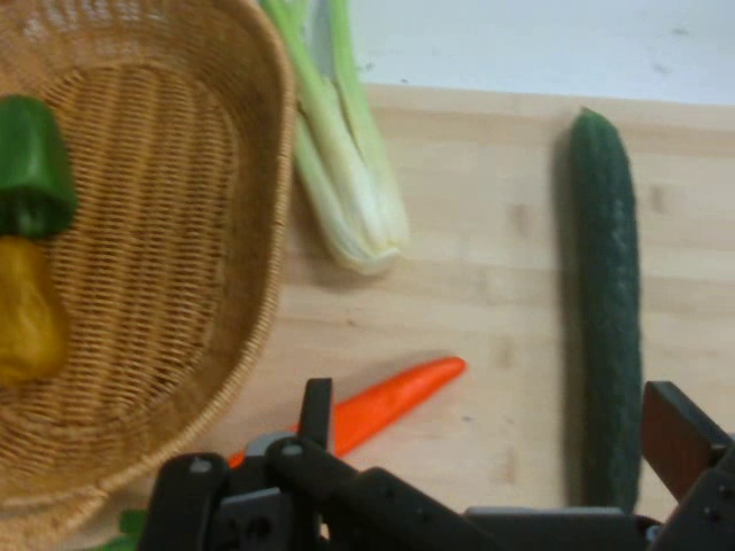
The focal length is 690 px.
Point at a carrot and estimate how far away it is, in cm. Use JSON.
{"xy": [369, 412], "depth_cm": 41.3}
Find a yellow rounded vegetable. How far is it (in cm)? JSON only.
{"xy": [35, 318], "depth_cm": 41.1}
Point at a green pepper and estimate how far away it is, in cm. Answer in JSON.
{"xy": [39, 201], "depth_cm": 43.3}
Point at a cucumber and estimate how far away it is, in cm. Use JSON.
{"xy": [603, 195], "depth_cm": 45.3}
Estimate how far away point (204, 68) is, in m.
0.51
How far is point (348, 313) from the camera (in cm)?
46.3
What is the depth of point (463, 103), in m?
0.52
